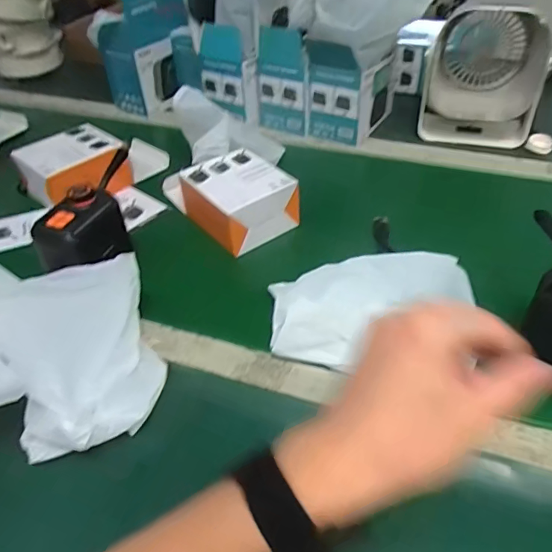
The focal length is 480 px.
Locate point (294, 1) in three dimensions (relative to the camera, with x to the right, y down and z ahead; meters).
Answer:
(0.028, -0.400, 0.699)

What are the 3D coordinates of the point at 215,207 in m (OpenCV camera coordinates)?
(-0.067, -0.076, 0.531)

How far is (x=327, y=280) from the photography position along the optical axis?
457 mm

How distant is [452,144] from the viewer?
72.7 centimetres

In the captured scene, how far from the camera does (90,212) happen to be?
0.486 metres

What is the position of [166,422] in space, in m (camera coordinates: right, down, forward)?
(-0.091, 0.122, 0.403)

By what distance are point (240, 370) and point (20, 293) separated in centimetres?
19.5

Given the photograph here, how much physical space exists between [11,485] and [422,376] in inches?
12.11

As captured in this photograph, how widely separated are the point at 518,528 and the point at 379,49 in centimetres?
58.3

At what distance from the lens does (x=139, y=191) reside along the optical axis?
67.5 centimetres

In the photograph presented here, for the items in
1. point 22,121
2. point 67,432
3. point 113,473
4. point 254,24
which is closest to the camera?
point 67,432

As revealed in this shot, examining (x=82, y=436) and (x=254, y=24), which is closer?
(x=82, y=436)

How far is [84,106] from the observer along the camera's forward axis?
0.923m

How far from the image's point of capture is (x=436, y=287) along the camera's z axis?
0.452m

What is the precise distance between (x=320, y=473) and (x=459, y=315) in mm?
102

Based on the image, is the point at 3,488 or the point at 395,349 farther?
the point at 3,488

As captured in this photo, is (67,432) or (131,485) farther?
(131,485)

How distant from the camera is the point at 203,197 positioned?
1.804 ft

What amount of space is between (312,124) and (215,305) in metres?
0.343

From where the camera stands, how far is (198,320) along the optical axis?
0.571 metres

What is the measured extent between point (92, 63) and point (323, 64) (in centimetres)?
62.6

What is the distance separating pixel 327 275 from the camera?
0.463 metres

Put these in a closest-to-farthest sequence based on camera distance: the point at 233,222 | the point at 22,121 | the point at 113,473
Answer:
1. the point at 113,473
2. the point at 233,222
3. the point at 22,121
